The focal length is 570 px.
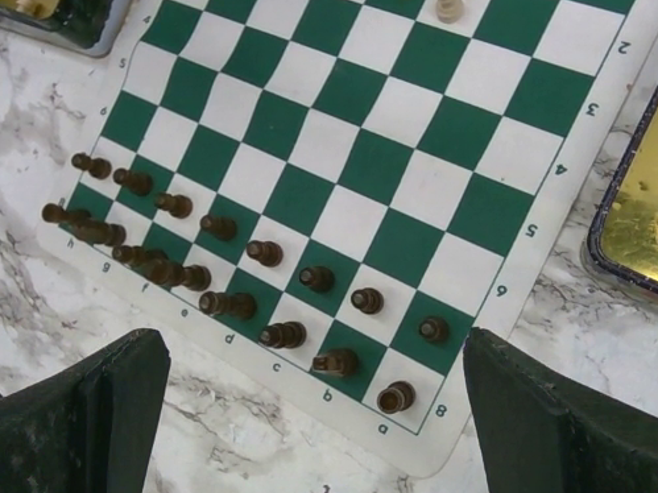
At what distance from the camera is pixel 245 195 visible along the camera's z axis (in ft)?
1.230

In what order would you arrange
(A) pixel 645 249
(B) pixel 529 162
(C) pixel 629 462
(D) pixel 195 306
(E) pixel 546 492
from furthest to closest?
(D) pixel 195 306
(B) pixel 529 162
(A) pixel 645 249
(E) pixel 546 492
(C) pixel 629 462

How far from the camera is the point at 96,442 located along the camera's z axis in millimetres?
104

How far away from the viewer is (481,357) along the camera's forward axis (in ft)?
0.428

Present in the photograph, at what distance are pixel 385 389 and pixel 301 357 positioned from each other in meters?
0.067

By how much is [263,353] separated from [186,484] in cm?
10.0

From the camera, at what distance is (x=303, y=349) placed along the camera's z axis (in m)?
0.348

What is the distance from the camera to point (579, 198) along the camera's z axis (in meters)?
0.309

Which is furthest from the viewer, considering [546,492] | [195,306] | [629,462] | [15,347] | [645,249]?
[15,347]

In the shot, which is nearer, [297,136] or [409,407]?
[409,407]

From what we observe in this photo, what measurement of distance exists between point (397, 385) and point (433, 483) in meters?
0.058

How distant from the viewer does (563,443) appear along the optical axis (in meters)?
0.083

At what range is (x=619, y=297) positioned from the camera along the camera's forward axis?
11.66 inches

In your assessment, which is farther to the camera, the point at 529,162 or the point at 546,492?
the point at 529,162

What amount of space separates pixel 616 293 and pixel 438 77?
0.520 ft

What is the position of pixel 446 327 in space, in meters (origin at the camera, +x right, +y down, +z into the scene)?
(0.065, 0.045, 0.318)

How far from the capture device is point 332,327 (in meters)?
0.343

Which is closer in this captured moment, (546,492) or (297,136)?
(546,492)

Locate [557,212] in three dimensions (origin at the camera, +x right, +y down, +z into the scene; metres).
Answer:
(0.124, -0.018, 0.311)

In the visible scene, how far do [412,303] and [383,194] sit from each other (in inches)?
2.66

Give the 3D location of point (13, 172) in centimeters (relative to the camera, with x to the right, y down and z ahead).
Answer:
(-24.5, -5.8, 44.7)

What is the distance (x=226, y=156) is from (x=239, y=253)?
0.067 m

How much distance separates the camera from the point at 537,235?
0.313 meters
